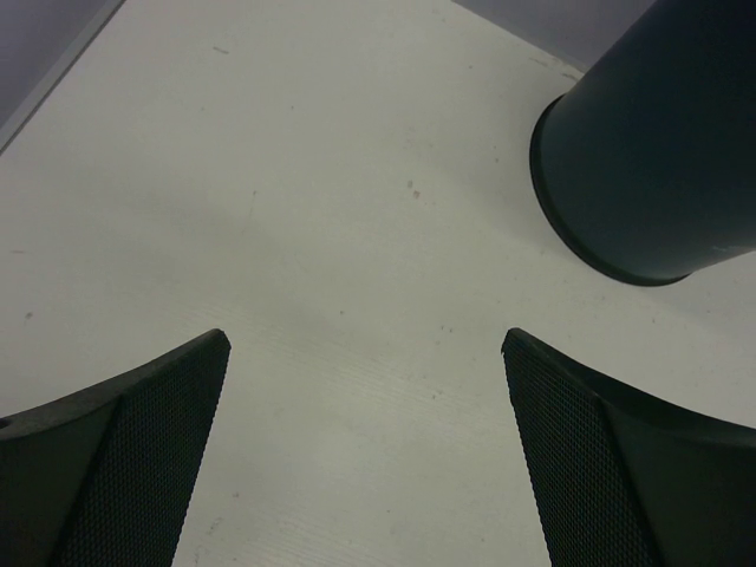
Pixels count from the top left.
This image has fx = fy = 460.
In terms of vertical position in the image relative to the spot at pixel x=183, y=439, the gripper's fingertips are further up.
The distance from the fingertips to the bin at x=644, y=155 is 12.8 in.
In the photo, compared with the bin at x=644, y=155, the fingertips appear lower.
